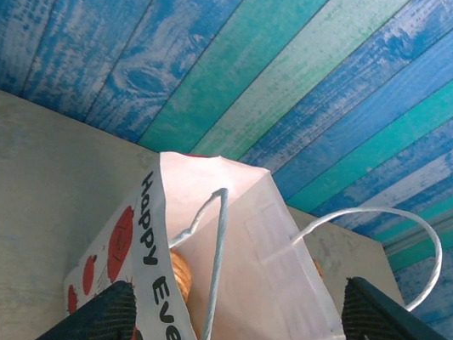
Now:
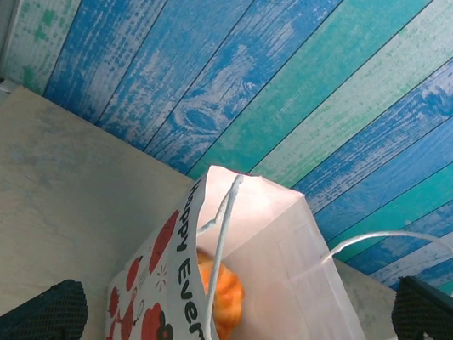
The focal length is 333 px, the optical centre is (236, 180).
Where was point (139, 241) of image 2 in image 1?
[92, 227]
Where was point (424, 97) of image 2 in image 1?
[386, 41]
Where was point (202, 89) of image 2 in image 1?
[143, 46]
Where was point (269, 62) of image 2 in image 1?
[217, 9]
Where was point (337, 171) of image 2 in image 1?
[299, 125]
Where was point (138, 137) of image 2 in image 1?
[74, 106]
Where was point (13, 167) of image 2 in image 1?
out of view
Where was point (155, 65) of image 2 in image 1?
[80, 20]
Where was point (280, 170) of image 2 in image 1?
[238, 129]
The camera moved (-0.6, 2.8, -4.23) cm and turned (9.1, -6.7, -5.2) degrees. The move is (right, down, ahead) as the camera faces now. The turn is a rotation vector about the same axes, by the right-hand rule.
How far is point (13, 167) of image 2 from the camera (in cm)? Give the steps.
Same point in image 1: out of view, so can't triangulate
Estimated depth ≈ 44.0 cm
